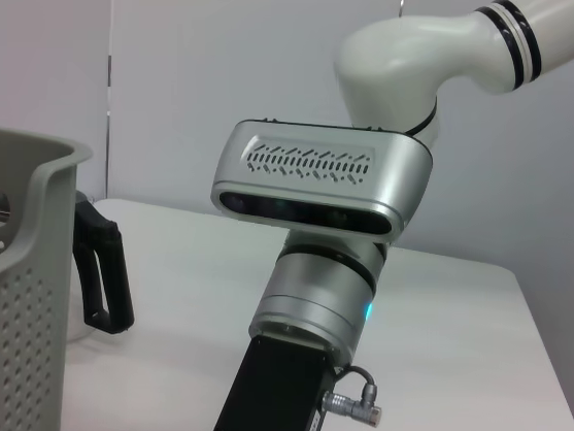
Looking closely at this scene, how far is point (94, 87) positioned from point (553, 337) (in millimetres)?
694

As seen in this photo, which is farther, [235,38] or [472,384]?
[235,38]

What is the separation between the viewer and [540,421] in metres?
0.493

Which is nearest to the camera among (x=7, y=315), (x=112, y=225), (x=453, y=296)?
(x=7, y=315)

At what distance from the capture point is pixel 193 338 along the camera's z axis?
537 mm

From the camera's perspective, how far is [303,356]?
0.319 m

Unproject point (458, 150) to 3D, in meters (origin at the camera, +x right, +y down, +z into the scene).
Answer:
(0.217, -0.083, 0.810)

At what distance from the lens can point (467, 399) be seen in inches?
20.00

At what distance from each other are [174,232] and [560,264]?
0.495 meters

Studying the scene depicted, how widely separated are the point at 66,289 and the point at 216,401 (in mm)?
160

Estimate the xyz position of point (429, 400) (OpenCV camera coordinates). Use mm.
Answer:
(111, 145, 499)

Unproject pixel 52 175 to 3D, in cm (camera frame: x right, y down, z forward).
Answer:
(-11.2, -1.9, 29.7)

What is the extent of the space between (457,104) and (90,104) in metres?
0.474

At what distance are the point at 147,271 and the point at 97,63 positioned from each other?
1.060 feet

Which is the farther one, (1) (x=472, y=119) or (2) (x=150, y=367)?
(1) (x=472, y=119)

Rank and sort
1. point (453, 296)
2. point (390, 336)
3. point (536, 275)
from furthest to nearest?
point (536, 275) > point (453, 296) > point (390, 336)

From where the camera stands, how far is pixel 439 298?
0.694 meters

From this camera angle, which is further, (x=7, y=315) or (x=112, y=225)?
(x=112, y=225)

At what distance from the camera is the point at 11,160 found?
373mm

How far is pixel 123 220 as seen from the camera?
0.815 metres

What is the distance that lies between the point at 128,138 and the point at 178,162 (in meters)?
0.077

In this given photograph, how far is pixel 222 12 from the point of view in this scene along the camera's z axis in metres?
0.804

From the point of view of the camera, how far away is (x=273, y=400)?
1.003 feet
